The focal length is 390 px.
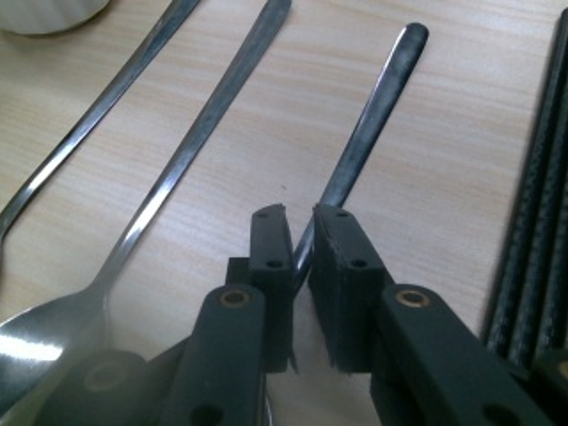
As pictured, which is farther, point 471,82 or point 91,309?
point 471,82

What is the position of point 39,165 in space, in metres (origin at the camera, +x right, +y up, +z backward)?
(-0.086, 0.017, -0.131)

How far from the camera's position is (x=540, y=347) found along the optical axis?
4.02 inches

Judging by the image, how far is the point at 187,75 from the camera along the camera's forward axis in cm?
14.7

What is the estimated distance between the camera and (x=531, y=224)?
0.383 ft

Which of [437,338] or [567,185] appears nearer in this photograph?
[437,338]

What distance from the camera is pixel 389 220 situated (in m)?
0.120

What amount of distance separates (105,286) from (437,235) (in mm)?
101

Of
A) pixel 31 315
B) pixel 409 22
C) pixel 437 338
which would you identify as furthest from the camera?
pixel 409 22

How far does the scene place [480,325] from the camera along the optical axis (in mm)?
107

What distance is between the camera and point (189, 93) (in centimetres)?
14.3

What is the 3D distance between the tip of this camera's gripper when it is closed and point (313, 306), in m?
0.024

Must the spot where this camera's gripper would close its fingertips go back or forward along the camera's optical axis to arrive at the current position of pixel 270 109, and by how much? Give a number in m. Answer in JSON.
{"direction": "forward", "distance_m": 0.026}

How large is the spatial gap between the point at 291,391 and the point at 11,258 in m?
0.095

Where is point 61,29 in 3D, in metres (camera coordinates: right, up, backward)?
(-0.091, 0.075, -0.152)

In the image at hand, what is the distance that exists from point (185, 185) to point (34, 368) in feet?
0.217

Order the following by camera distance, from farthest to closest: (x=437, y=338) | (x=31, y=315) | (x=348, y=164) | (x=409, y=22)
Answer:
(x=409, y=22) → (x=348, y=164) → (x=31, y=315) → (x=437, y=338)

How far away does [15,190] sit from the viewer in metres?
0.127

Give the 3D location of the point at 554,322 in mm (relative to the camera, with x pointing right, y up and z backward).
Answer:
(71, -29, -105)

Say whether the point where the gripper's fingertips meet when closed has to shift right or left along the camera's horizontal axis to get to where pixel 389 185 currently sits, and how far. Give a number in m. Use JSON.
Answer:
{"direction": "right", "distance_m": 0.030}

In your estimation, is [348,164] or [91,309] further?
[348,164]

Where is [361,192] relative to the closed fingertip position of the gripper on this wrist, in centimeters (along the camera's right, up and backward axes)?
(2.1, 1.3, -1.2)

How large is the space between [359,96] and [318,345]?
0.087 meters

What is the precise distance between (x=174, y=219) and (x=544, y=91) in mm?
134

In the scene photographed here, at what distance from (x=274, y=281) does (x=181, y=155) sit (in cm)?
7.7

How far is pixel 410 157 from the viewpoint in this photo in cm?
12.9

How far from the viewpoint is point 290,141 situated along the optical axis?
0.133 metres
